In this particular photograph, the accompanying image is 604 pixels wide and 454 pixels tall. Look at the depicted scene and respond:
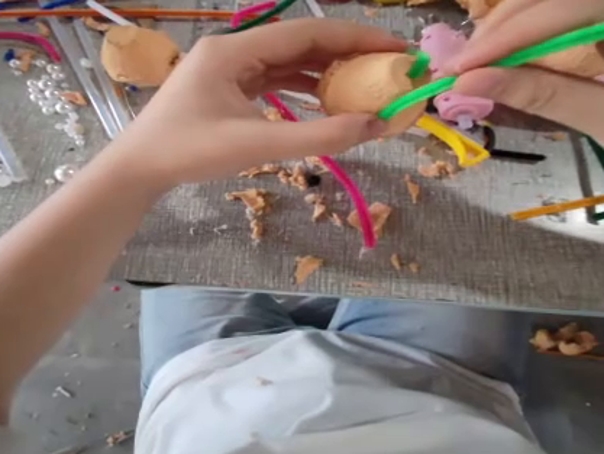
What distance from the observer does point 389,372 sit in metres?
0.448

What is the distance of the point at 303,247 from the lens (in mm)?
285

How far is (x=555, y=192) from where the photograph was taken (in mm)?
297

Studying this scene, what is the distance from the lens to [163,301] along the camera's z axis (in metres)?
0.627

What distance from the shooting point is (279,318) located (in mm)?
588

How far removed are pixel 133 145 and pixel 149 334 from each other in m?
0.465

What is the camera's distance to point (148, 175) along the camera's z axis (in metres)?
0.199

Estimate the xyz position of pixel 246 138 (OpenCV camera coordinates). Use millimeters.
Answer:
(-23, -49, 184)

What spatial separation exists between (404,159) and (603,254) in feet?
0.447

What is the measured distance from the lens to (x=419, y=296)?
0.278m

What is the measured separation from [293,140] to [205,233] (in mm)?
135

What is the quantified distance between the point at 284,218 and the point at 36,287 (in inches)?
5.81

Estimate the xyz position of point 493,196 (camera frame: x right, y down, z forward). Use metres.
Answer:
(0.120, -0.026, 0.297)

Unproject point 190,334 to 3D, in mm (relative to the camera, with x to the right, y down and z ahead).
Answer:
(-131, 162, 543)

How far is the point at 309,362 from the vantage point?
0.440 metres

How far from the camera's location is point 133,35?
0.265 m
